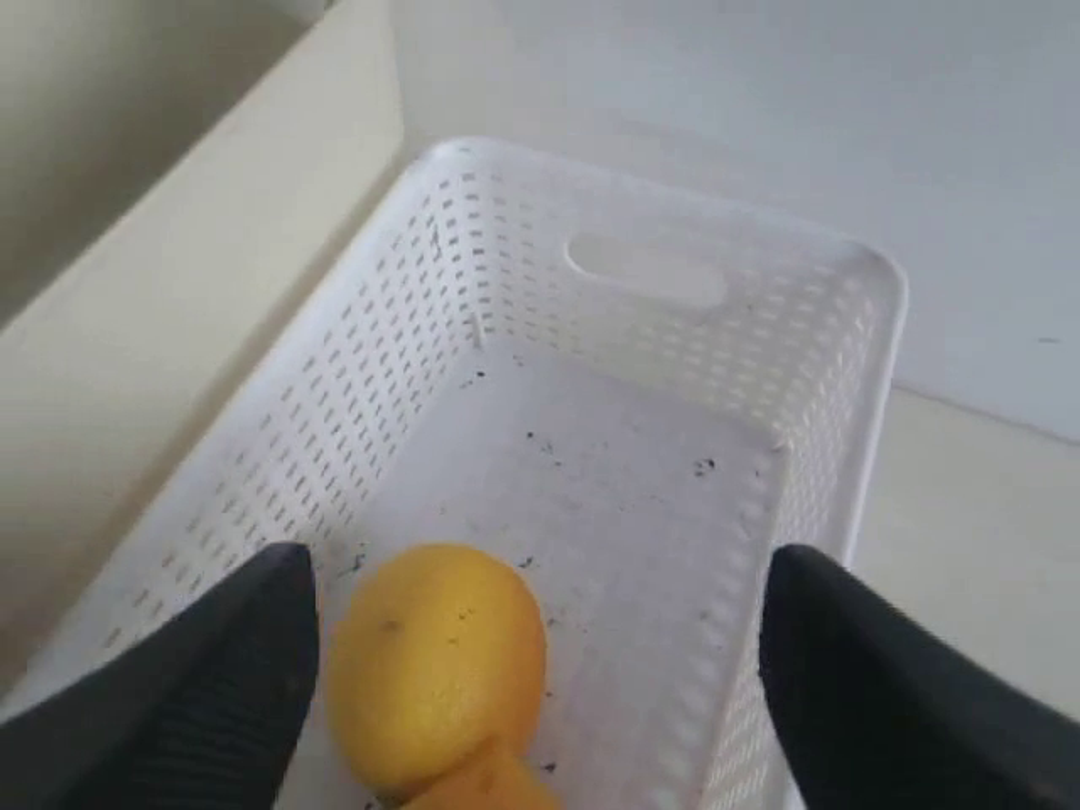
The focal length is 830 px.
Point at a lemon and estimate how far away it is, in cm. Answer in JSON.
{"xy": [436, 662], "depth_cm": 20.1}
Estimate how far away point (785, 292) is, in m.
0.250
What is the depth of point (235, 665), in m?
0.091
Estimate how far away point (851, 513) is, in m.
0.185
